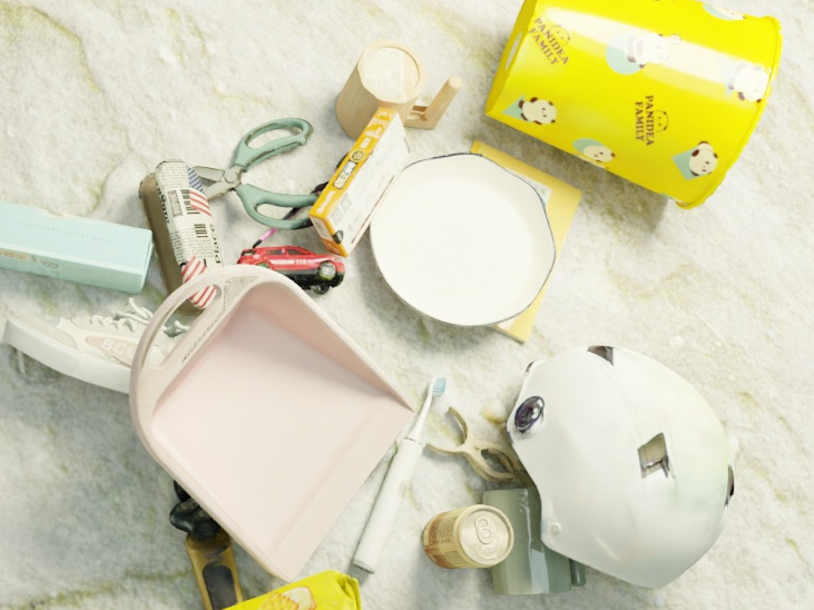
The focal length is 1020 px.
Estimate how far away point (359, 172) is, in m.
1.087
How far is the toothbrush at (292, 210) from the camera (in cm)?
113.1
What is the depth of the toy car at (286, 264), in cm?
110.1
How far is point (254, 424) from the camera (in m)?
0.871
